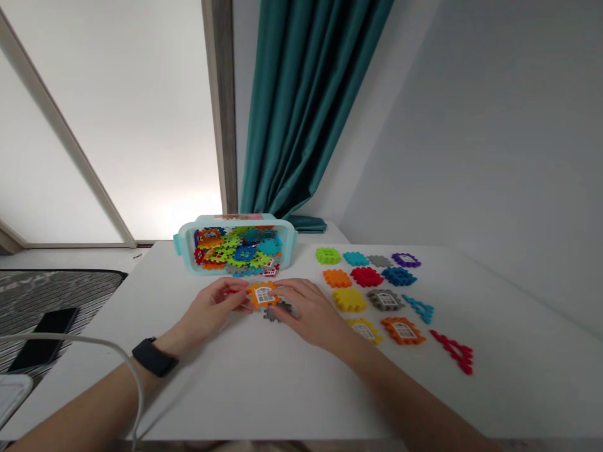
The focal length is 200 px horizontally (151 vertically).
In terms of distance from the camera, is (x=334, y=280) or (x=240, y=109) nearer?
(x=334, y=280)

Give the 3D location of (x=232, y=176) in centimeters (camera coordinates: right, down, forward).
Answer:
(-36.4, -34.7, 97.9)

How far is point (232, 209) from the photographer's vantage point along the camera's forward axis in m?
1.125

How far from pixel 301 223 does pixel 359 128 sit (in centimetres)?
66.6

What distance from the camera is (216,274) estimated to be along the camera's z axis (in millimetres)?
424

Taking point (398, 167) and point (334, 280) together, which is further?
point (398, 167)

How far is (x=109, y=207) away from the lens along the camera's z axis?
1011mm

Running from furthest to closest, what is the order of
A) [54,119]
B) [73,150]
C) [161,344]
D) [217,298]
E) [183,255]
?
1. [73,150]
2. [54,119]
3. [183,255]
4. [217,298]
5. [161,344]

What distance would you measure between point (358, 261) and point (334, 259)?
7.1 centimetres

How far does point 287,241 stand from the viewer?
442mm

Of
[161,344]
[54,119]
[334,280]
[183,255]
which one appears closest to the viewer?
[161,344]

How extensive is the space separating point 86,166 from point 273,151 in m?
0.986

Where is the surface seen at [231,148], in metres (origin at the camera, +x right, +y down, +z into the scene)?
(-0.327, -0.486, 0.870)

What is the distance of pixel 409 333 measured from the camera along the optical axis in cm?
39.9

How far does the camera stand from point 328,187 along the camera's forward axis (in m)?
1.198

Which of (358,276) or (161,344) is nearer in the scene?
(161,344)

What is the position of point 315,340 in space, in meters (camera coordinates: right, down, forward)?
(0.017, 0.216, 0.291)

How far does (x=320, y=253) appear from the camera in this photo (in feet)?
1.789

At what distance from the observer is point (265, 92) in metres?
0.646

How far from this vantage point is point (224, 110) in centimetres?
76.1

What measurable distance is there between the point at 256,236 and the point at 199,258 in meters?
0.156

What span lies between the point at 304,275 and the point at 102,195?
1.325 m

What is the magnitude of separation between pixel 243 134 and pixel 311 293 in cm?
93.5
